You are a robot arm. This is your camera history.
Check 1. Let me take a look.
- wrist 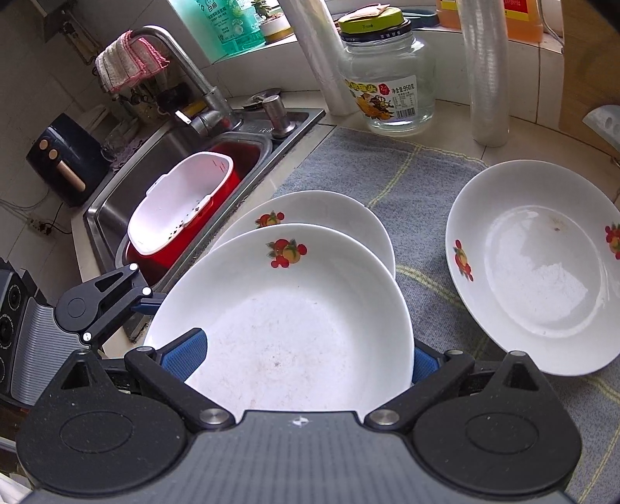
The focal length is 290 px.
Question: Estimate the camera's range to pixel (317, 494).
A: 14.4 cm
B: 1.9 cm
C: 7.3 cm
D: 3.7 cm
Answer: D: 3.7 cm

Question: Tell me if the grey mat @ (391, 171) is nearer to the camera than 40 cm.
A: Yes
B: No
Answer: A: Yes

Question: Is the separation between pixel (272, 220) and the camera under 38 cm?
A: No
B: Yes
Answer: B: Yes

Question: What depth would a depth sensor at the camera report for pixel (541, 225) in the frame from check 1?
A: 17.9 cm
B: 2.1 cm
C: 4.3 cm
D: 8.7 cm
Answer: A: 17.9 cm

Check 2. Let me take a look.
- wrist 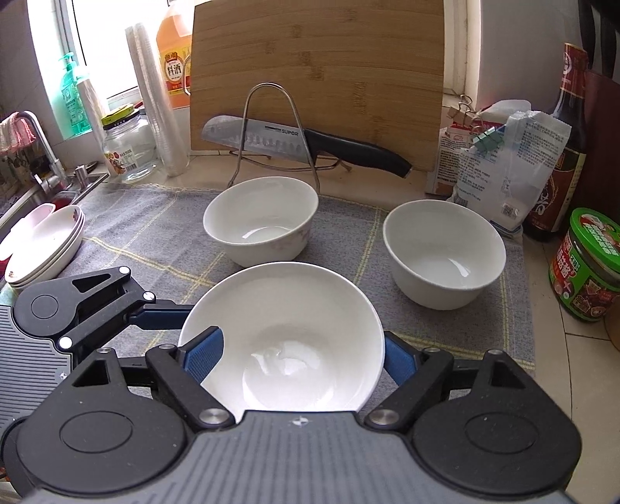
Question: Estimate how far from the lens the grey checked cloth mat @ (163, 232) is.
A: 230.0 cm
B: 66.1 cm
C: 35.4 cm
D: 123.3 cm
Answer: C: 35.4 cm

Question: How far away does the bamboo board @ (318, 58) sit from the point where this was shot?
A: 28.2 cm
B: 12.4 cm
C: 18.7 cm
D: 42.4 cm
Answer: A: 28.2 cm

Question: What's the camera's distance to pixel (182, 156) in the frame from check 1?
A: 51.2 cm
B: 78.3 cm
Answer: B: 78.3 cm

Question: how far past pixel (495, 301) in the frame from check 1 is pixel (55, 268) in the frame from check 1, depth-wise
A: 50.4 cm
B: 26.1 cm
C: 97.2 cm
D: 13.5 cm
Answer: C: 97.2 cm

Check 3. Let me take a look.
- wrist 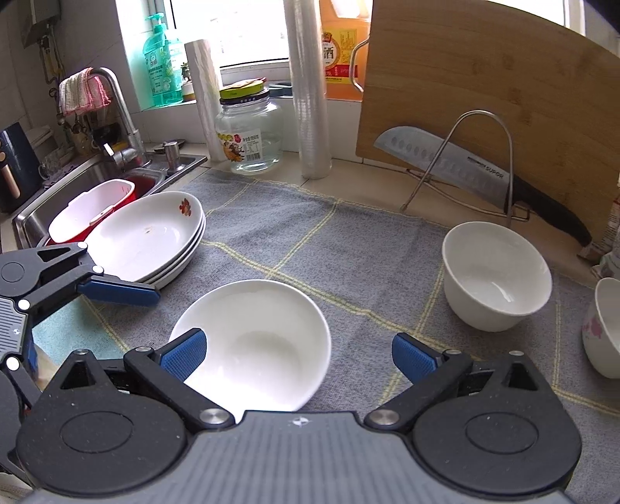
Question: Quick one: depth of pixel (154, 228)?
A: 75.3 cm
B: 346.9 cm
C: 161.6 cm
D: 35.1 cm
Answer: D: 35.1 cm

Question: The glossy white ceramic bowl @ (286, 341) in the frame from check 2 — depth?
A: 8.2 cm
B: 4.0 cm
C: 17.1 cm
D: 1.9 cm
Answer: C: 17.1 cm

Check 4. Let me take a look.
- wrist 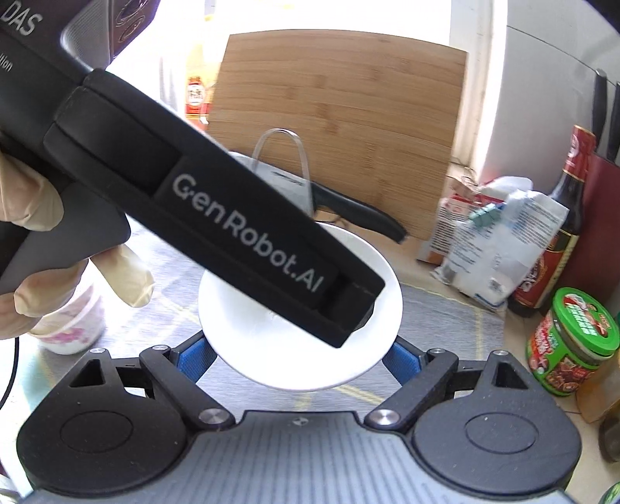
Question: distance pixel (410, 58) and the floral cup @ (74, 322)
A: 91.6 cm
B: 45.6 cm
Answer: B: 45.6 cm

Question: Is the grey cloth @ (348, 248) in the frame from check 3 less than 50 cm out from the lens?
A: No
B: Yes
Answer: B: Yes

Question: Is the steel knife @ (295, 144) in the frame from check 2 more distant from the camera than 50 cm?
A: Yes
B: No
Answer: B: No

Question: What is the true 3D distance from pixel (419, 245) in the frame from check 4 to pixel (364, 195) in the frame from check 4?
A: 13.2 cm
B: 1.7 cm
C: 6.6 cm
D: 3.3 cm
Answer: A: 13.2 cm

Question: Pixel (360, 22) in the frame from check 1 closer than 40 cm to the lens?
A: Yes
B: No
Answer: A: Yes

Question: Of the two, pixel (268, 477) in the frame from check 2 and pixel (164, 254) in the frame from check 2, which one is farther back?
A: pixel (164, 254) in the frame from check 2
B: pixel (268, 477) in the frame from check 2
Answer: A: pixel (164, 254) in the frame from check 2

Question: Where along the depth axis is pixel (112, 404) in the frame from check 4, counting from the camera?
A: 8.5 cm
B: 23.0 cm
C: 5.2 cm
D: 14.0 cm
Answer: C: 5.2 cm

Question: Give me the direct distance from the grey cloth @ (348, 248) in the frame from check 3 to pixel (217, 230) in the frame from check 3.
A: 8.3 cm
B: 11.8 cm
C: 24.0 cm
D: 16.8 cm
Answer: D: 16.8 cm

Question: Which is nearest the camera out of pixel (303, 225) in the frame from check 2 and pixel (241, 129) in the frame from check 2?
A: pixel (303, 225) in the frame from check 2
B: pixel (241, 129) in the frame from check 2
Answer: A: pixel (303, 225) in the frame from check 2

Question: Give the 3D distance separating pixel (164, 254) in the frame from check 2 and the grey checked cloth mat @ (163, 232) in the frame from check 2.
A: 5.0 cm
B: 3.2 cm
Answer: A: 5.0 cm

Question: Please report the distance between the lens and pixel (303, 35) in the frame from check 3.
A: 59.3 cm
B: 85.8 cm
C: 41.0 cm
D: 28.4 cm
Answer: D: 28.4 cm

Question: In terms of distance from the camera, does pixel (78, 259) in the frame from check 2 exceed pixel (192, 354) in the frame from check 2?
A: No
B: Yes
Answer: B: Yes

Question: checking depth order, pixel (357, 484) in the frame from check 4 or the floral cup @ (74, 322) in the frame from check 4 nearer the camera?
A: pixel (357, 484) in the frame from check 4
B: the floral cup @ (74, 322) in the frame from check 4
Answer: A: pixel (357, 484) in the frame from check 4

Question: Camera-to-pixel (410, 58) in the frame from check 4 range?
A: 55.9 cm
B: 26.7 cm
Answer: B: 26.7 cm

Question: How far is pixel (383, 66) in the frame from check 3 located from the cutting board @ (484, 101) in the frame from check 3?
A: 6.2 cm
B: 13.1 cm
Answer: B: 13.1 cm

